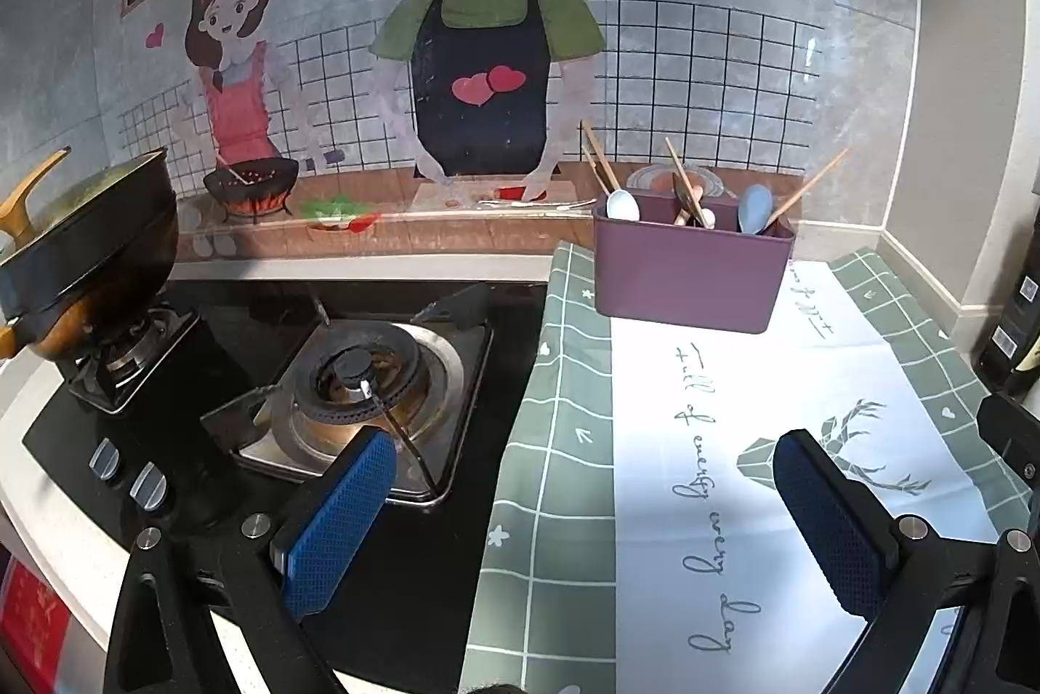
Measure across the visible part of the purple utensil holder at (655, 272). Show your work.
Real span ≈ 18.0 cm
Edges: (594, 249), (784, 270)
Span in the image = √((784 - 594)² + (270 - 249)²) = 191 px
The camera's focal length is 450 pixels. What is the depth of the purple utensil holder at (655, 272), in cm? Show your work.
Distance from the camera = focal length × real span / span in the image = 450 × 18.0 / 191 = 42.4 cm
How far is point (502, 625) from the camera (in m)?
0.19
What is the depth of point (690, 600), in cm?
20.9
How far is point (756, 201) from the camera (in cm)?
42.4
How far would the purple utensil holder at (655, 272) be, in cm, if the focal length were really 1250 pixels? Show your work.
Distance from the camera = focal length × real span / span in the image = 1250 × 18.0 / 191 = 117.8 cm
